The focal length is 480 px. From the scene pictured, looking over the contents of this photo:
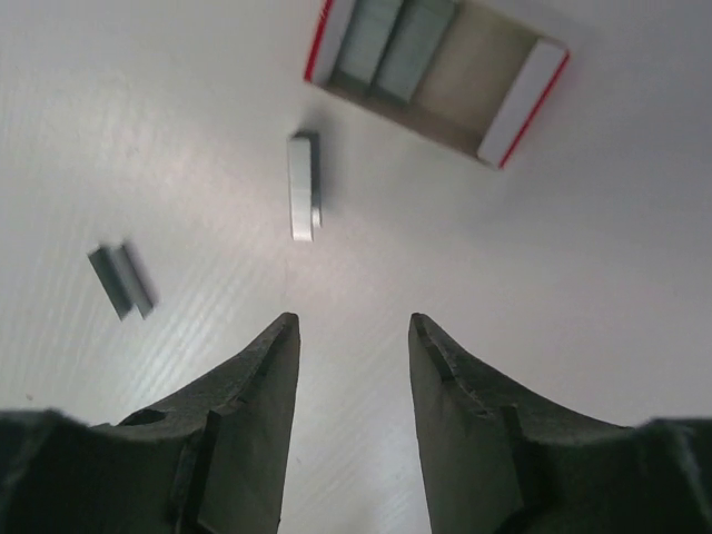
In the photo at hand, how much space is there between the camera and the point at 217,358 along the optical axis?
0.22m

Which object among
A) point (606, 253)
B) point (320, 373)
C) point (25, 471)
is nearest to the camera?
point (25, 471)

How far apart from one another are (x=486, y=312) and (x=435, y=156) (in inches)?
2.56

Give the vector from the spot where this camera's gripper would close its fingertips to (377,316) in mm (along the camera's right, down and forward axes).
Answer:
(10, 3, 47)

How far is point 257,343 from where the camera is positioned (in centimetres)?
11.5

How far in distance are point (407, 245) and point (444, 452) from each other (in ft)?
0.32

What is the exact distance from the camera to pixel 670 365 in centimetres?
18.3

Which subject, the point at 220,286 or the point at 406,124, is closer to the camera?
the point at 406,124

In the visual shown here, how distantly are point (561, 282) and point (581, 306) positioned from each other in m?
0.01

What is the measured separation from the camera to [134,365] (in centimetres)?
23.7

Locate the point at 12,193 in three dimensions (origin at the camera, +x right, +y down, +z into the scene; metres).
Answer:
(-0.143, -0.031, 0.199)

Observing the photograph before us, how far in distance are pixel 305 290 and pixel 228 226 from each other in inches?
1.57

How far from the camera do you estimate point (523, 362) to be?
195mm

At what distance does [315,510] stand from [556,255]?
19.7 centimetres

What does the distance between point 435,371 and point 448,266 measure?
8.6cm

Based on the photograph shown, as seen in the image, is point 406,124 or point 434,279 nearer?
point 406,124

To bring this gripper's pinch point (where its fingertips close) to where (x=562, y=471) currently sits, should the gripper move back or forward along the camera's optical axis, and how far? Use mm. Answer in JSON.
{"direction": "back", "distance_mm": 105}

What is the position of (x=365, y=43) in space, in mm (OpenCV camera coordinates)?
(3, -67, 144)

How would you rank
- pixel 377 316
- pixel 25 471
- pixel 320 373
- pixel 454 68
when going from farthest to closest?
pixel 320 373 > pixel 377 316 > pixel 454 68 > pixel 25 471

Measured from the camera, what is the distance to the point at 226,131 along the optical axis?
0.554 ft

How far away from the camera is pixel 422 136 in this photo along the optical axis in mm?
151

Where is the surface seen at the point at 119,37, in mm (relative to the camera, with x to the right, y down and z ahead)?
(-79, -77, 159)

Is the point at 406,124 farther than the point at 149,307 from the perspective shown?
No

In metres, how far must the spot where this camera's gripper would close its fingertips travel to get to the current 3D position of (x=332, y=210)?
0.05

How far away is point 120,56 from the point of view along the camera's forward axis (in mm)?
162

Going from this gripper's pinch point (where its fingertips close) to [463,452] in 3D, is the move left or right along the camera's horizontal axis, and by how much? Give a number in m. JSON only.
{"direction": "right", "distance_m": 0.018}

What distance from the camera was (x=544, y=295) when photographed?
17.8 cm
